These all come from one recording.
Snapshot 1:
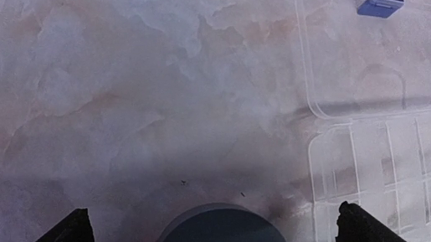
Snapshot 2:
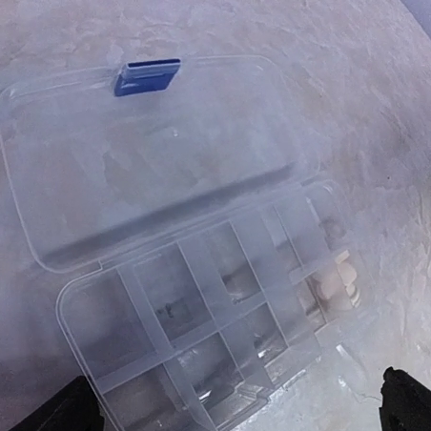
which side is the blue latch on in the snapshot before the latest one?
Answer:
Right.
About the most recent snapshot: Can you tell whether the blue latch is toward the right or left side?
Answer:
Left.
